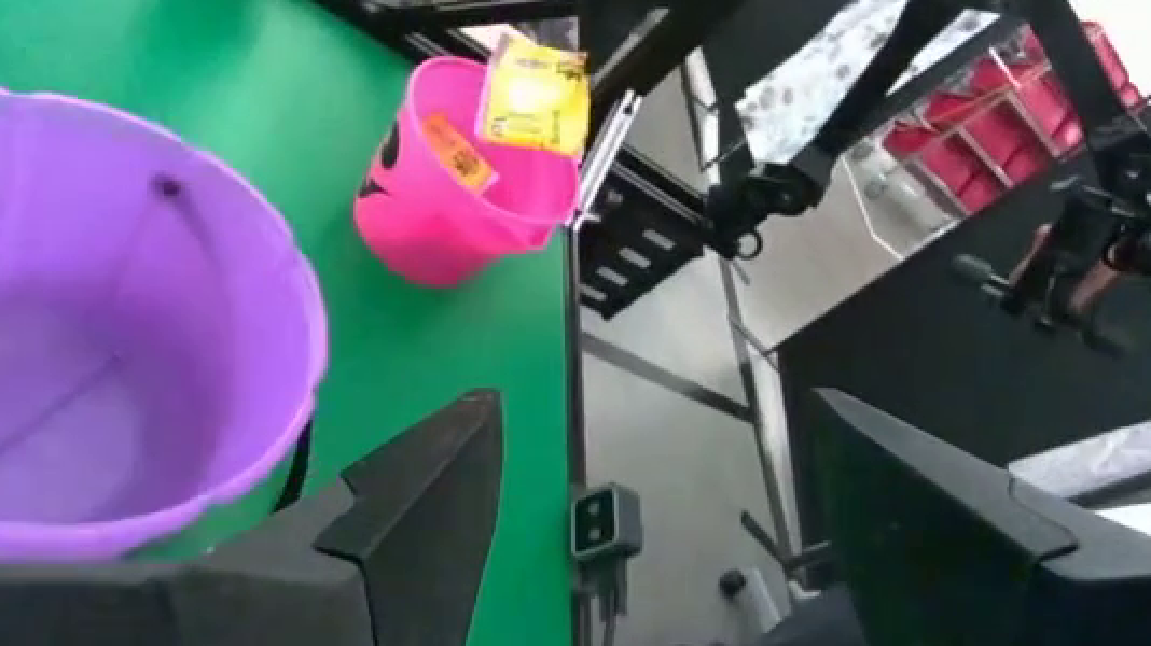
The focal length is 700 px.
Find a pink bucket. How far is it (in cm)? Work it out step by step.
Location: (438, 229)
Edge pixels: (395, 125), (520, 252)
Span in pixels = sqrt((520 - 395)^2 + (252 - 125)^2) = 178 px
Actual span ≈ 11.9 cm
Distance = focal length * actual span / span in pixels = 700 * 11.9 / 178 = 46.8 cm
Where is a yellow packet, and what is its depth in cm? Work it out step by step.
Location: (535, 106)
Edge pixels: (487, 85), (589, 105)
Span in pixels = sqrt((589 - 487)^2 + (105 - 85)^2) = 104 px
Actual span ≈ 6.7 cm
Distance = focal length * actual span / span in pixels = 700 * 6.7 / 104 = 45.1 cm
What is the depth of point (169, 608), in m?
0.034
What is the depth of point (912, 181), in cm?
459.3
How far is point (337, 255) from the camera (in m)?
0.501
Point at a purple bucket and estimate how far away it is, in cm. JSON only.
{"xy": [117, 319], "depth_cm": 35.2}
